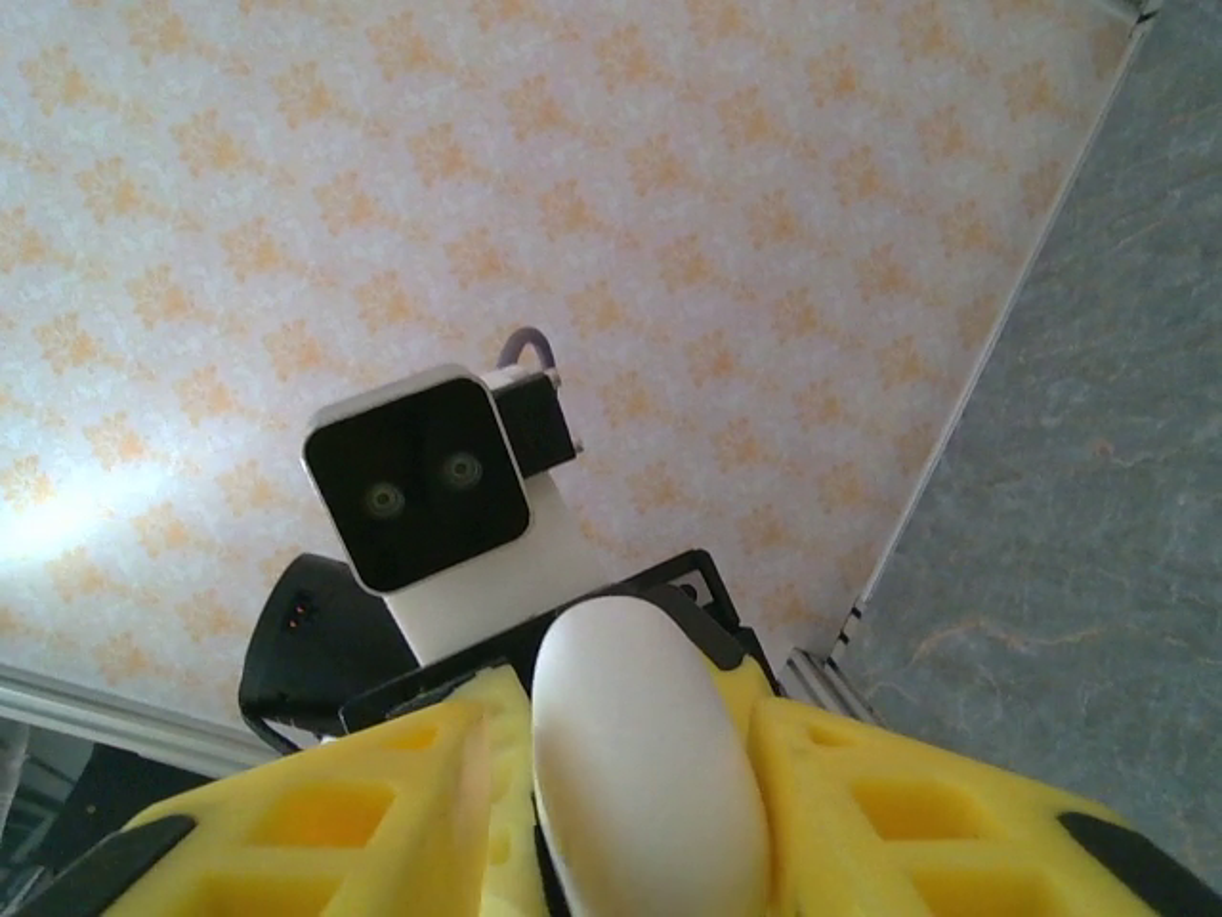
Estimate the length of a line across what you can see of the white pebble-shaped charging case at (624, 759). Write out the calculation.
True size: about 2.4 cm
Opposite edges: (535, 764), (747, 753)
Size in the image = sqrt((747 - 535)^2 + (764 - 753)^2) = 212 px
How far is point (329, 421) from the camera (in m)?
0.16
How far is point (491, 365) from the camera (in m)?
0.72
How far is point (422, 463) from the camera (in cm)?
16.4
